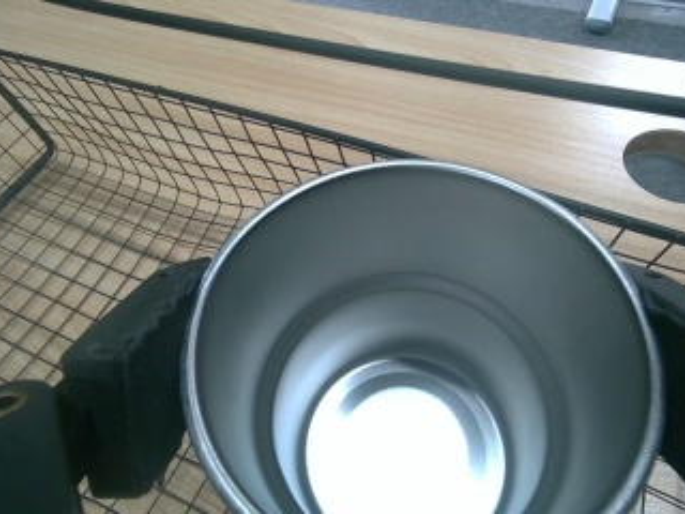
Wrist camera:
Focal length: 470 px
### Does the spot at (557,191) appear closer to the camera than the spot at (230,373) in this picture? Write 1 for yes and 0 for no.
0

### What depth would a depth sensor at the camera report for the shiny round steel cup at (412,354) in cm?
11.6cm

